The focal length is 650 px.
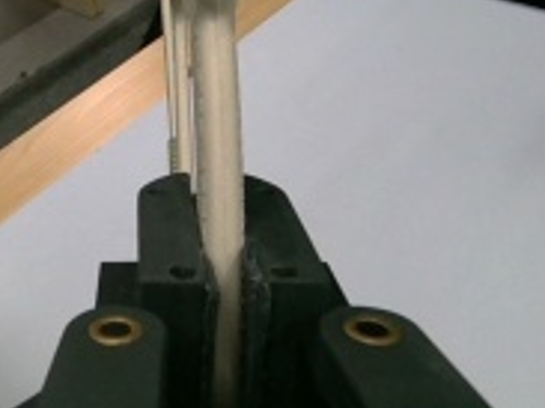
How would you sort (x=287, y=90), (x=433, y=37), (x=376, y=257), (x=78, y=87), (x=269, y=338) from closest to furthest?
(x=269, y=338) → (x=376, y=257) → (x=287, y=90) → (x=433, y=37) → (x=78, y=87)

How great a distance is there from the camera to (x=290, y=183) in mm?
521

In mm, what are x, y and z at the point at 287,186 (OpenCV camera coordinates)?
(9, -14, 519)

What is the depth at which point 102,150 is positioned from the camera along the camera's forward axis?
546 mm

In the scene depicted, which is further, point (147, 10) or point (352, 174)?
point (147, 10)

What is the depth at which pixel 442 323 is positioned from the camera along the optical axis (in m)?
0.436

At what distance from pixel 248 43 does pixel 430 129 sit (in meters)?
0.202

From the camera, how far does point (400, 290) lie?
1.484ft

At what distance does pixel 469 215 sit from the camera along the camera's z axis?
497 mm

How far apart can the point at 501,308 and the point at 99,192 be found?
299 millimetres

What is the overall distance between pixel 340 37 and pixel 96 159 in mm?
273

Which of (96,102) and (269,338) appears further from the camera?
(96,102)

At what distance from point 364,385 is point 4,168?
1.817ft

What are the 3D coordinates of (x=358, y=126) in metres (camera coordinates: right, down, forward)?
(0.069, -0.065, 0.565)

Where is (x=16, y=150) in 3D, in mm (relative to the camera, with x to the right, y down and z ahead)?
(-239, -50, 573)

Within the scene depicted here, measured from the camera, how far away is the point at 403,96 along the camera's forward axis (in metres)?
0.590

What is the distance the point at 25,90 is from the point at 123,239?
1.296 meters

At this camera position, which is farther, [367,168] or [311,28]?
[311,28]

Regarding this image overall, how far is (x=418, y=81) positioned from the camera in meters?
0.605

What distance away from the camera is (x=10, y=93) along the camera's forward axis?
1.588m

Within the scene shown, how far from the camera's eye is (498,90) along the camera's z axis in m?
0.594

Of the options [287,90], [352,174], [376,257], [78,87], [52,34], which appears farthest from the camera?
[52,34]

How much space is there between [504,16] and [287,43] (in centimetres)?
20.7
